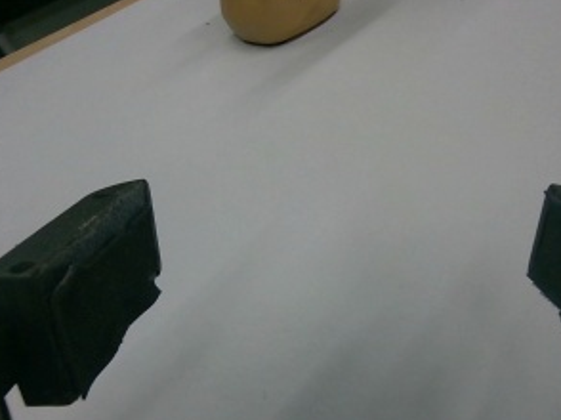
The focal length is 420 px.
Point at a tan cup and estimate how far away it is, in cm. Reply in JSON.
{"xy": [271, 14], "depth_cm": 26.0}
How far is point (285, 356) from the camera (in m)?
0.133
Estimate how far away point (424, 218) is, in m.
0.161
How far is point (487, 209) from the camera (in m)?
0.159
